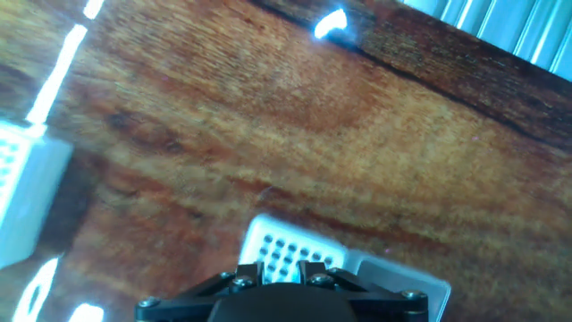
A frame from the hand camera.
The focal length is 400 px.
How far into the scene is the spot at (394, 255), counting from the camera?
Its depth is about 38.7 centimeters.
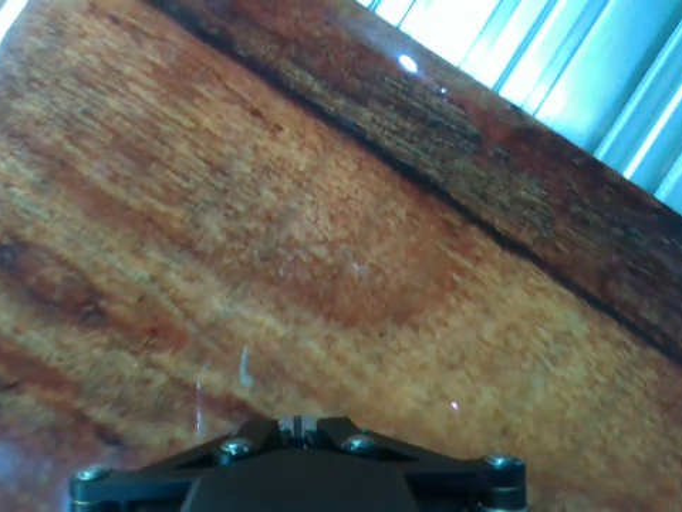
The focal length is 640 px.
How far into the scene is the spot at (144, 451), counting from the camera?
Its depth is about 35.4 centimeters.
